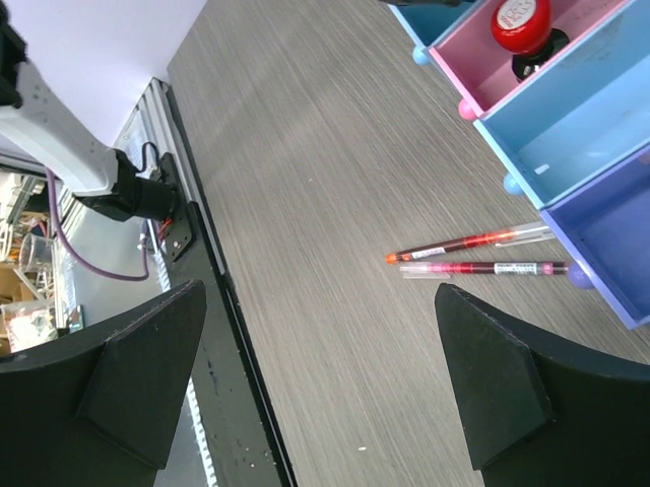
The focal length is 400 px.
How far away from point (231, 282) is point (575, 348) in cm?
48.6

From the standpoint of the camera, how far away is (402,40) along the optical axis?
0.403 m

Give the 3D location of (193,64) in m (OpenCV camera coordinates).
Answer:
(-0.233, -0.313, 0.691)

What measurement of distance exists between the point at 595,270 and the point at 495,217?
11.1 centimetres

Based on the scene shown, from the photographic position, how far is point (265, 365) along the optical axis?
0.463m

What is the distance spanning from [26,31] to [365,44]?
594mm

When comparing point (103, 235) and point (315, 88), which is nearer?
point (315, 88)

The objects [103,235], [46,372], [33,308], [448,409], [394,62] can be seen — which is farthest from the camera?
[33,308]

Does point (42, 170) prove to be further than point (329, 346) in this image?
Yes

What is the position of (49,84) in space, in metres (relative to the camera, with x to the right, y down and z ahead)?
(-0.513, -0.293, 0.728)

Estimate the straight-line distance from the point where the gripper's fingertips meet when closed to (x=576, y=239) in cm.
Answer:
19.3

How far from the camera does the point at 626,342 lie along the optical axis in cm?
25.3

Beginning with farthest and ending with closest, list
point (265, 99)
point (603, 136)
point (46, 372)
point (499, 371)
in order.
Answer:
point (265, 99) → point (603, 136) → point (499, 371) → point (46, 372)

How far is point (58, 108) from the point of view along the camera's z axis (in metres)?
0.408

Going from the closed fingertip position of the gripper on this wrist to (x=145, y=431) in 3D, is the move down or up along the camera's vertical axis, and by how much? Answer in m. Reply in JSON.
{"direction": "down", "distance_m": 0.031}

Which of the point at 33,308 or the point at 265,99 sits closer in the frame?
the point at 265,99

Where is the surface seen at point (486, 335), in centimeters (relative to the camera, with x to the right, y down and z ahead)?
(4.1, 2.4, 10.2)

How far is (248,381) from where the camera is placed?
47.7 cm

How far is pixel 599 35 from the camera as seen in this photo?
0.764ft

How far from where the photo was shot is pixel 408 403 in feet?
1.122

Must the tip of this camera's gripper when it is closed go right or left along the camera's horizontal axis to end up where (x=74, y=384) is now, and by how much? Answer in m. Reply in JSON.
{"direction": "left", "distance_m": 0.044}

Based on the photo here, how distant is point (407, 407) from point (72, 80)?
808mm

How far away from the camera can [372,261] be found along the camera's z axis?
38.9cm

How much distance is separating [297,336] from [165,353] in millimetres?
333

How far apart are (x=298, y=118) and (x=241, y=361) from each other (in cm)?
30.9

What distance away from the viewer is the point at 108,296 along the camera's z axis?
0.771 meters

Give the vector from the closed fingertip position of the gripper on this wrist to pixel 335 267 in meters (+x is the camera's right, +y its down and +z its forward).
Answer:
(0.012, 0.007, 0.268)
